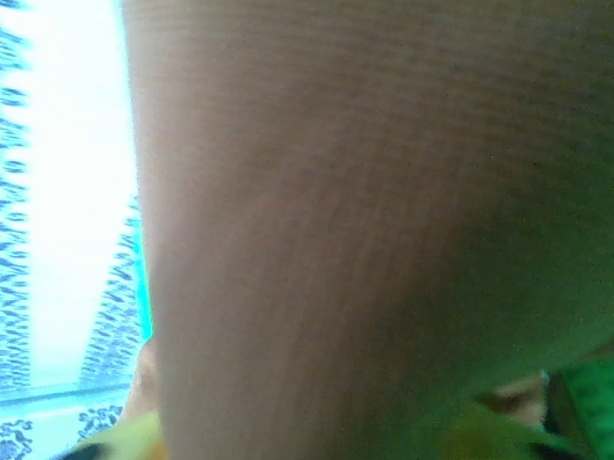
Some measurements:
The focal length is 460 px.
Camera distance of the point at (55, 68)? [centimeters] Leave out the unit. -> 21.8
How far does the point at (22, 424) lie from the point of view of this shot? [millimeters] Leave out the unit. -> 719
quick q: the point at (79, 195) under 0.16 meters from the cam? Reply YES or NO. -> NO
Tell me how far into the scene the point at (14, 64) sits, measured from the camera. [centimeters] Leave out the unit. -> 21.3
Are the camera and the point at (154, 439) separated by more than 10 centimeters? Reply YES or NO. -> NO
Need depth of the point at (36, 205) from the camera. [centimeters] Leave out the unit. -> 31.2
